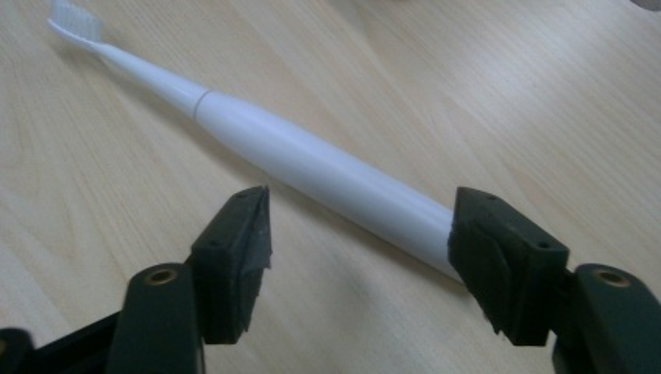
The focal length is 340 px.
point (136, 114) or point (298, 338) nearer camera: Point (298, 338).
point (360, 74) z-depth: 19.5 cm.
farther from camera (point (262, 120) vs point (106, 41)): Point (106, 41).
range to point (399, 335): 14.2 cm.
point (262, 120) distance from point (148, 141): 5.4 cm.
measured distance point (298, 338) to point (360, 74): 14.2 cm.
